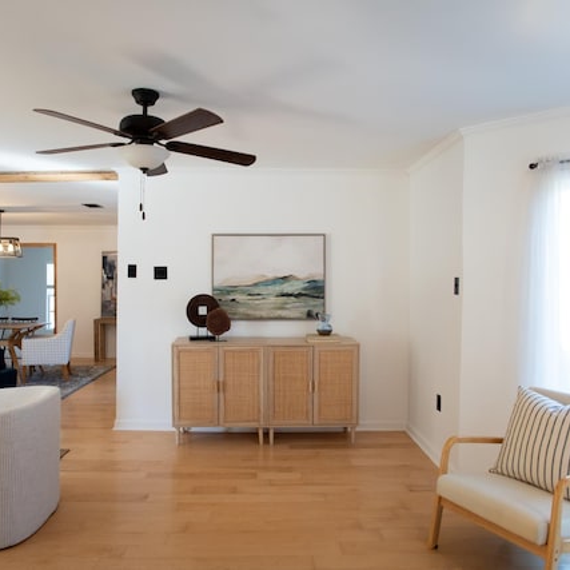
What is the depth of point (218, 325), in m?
3.93
